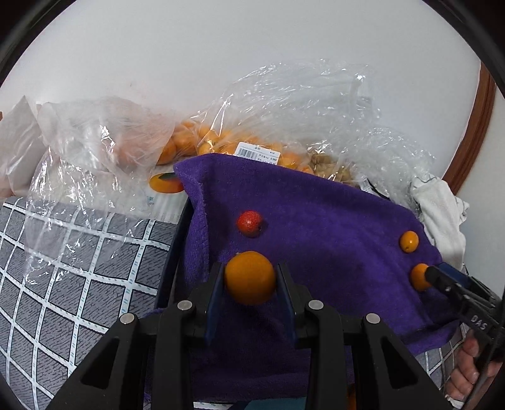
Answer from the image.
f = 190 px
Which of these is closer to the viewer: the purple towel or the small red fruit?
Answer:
The small red fruit
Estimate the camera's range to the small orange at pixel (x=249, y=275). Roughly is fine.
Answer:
Around 4 inches
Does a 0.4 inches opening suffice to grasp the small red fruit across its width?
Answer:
No
